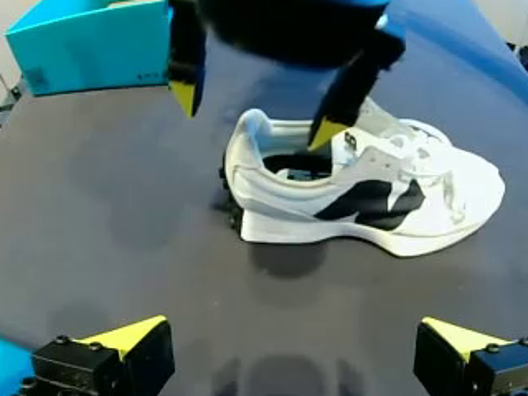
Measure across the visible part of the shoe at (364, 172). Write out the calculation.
Actual size ≈ 12.4 cm
Endpoints: (358, 237), (371, 104)
Apparent size = √((371 - 358)² + (237 - 104)²) = 134 px
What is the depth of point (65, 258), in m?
0.315
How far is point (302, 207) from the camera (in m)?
0.292
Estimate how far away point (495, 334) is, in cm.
28.4
